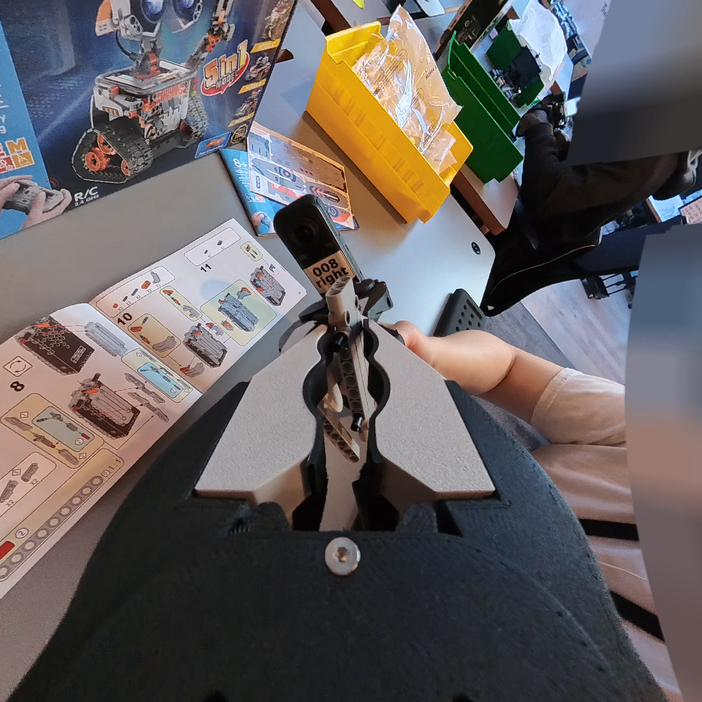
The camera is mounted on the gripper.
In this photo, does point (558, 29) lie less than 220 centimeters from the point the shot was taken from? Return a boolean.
true
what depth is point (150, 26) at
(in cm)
around 19.9 centimeters
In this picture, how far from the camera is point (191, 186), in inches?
around 13.7 inches
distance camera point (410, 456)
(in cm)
around 7.1 centimeters
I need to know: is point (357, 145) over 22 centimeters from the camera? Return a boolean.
true
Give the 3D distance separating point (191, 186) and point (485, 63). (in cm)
around 143.9 centimeters
